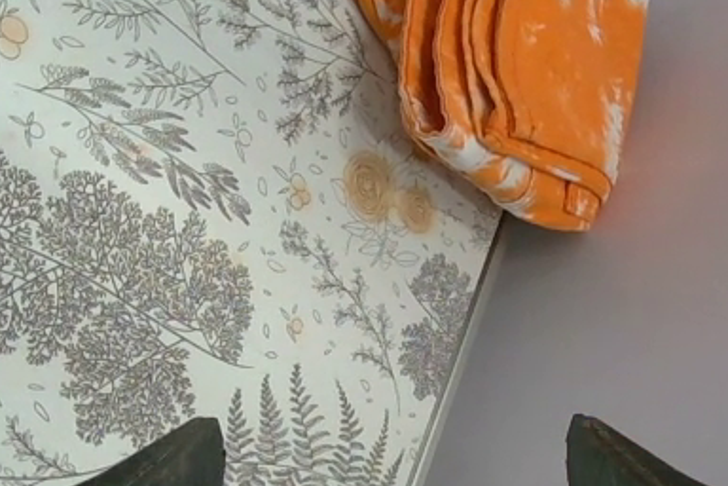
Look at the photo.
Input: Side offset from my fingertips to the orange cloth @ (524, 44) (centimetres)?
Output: right: 6.9
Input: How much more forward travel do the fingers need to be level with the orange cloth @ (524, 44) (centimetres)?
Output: 30.9
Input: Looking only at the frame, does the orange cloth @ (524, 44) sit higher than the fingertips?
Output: yes
